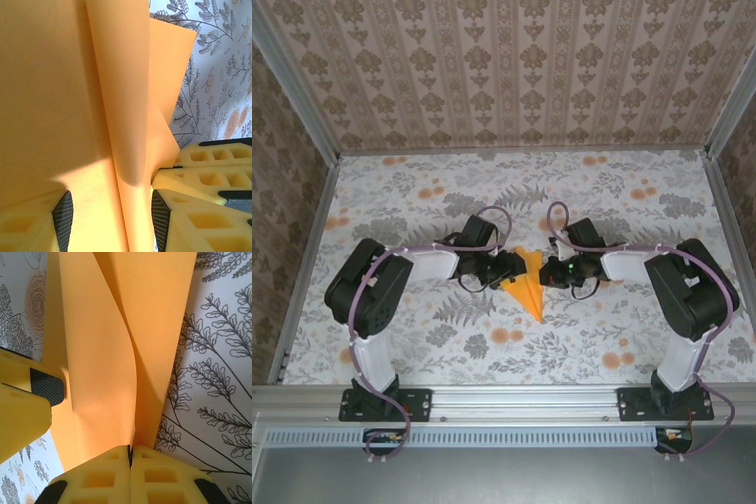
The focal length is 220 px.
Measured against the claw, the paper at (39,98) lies left.
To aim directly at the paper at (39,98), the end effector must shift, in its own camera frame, up.
